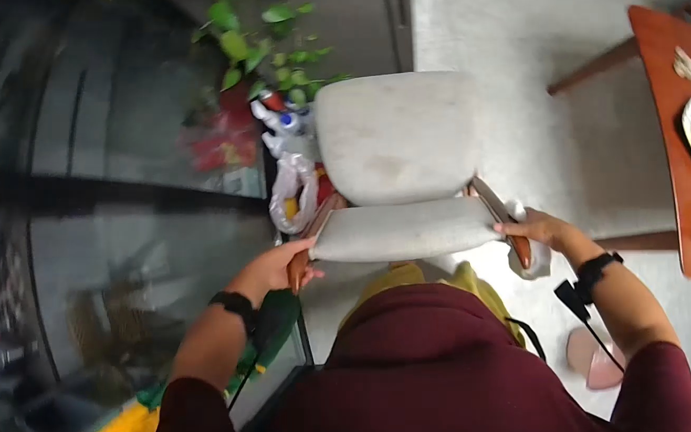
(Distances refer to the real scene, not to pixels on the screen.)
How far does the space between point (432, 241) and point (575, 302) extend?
276 mm

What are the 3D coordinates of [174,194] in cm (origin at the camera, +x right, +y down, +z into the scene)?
(-62.7, -9.8, 105.6)

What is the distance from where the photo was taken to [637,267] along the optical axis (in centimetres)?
112.0

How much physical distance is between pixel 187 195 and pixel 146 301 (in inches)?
28.63

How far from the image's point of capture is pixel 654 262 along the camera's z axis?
1063mm

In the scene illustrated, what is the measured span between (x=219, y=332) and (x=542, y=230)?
0.485 meters

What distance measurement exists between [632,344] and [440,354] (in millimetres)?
243

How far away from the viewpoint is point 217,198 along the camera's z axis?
3.630ft

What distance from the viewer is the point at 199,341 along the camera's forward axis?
0.337 metres

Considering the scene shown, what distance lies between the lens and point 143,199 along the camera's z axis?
1.132 metres

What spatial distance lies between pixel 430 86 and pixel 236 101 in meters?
0.814

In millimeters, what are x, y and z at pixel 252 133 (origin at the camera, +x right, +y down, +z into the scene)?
(-411, -364, 1338)

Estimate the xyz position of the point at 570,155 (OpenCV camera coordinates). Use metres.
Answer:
(0.964, -0.308, 1.153)

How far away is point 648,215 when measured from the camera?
1.029 metres

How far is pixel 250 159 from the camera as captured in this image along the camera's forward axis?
4.561ft

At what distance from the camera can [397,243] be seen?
578mm

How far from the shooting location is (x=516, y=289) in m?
1.183
